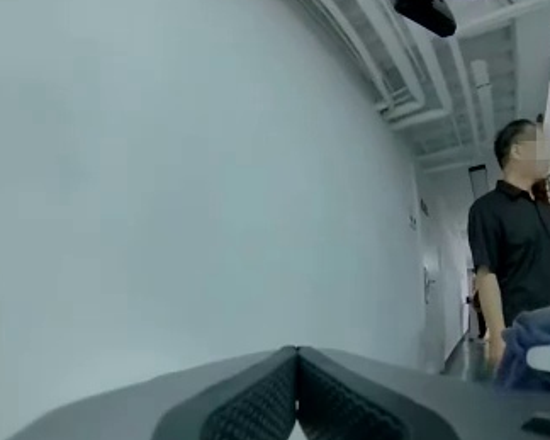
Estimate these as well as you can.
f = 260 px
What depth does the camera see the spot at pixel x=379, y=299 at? 48.0 in.
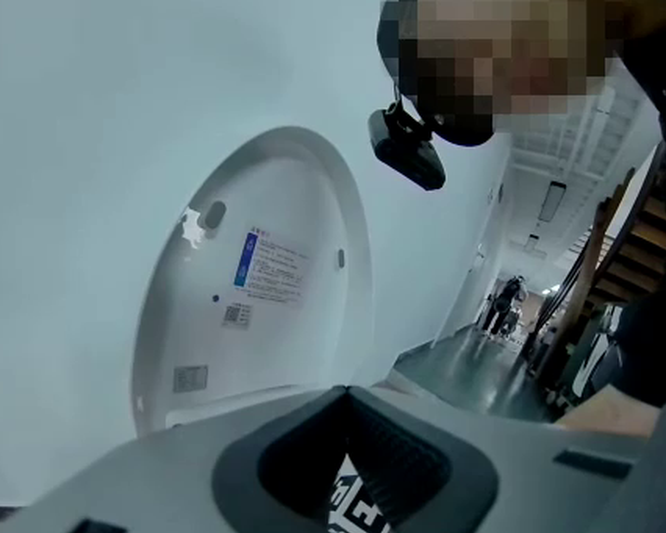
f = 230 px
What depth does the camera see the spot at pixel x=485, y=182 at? 59.4 in.
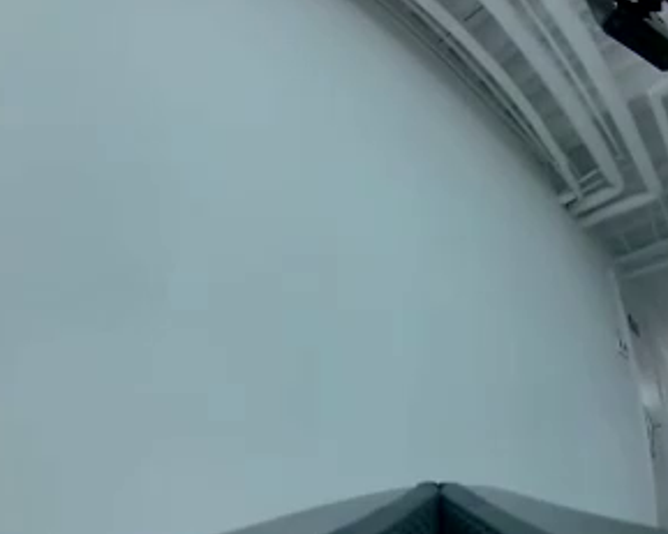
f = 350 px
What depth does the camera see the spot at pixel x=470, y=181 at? 40.3 in.
